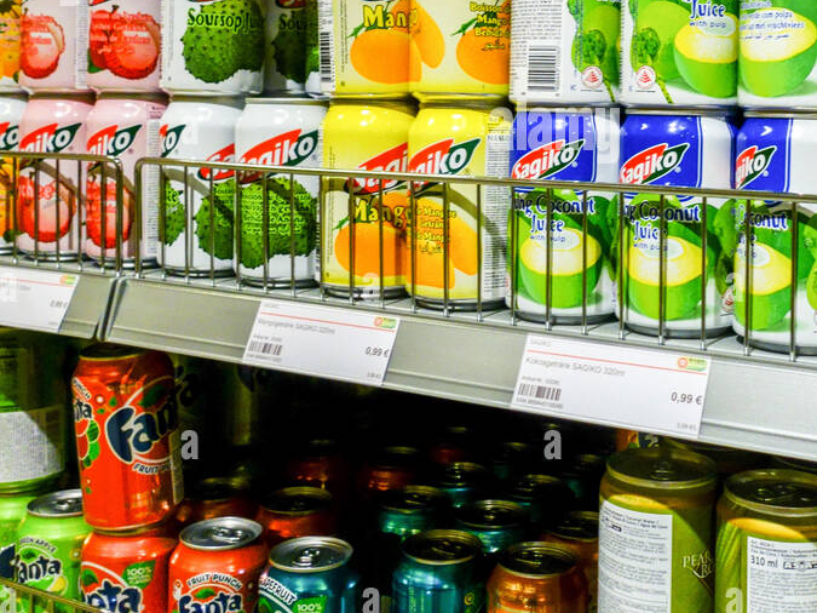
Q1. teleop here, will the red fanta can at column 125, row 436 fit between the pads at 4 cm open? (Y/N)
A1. N.

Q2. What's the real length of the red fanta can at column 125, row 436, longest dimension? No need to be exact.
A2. I'd put the red fanta can at column 125, row 436 at 11 cm.

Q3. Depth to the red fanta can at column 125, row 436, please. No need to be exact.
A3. It's roughly 86 cm from the lens.

